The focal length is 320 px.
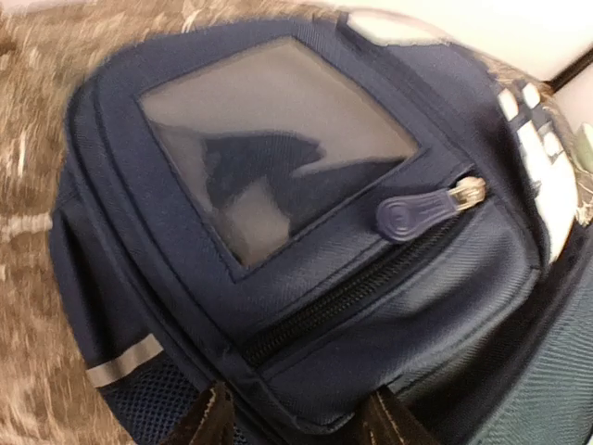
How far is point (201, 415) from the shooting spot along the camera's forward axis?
6.9 cm

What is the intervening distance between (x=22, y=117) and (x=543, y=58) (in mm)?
915

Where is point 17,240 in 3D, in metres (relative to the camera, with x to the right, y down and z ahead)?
(-0.217, 0.013, 0.189)

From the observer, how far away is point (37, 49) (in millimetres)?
244

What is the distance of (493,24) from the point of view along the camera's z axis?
42.3cm

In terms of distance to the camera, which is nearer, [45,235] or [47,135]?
[45,235]

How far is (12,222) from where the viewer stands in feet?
0.63

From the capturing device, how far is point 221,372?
0.316ft

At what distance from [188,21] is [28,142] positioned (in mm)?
219

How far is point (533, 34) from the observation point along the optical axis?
43.0 cm

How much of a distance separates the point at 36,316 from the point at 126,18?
12.96 inches

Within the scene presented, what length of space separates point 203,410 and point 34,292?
0.20 metres

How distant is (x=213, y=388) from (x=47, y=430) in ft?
0.65

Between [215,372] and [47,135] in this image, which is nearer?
[215,372]

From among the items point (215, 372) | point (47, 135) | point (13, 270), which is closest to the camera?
point (215, 372)

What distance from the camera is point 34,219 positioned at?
199 millimetres

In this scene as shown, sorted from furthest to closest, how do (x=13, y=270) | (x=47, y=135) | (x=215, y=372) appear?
(x=47, y=135) > (x=13, y=270) > (x=215, y=372)

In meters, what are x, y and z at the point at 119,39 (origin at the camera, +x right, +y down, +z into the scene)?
(-0.185, -0.202, 0.274)

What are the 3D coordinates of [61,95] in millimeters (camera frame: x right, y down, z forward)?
(-220, -124, 236)

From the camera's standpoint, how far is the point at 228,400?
0.09 metres

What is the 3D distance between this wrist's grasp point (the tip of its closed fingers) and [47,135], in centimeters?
28.7

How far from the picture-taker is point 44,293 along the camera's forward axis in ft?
0.61

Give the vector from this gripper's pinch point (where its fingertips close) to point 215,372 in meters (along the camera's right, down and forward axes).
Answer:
(-0.027, -0.005, 0.004)

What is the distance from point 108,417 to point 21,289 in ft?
0.38

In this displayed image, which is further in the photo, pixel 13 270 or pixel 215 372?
pixel 13 270
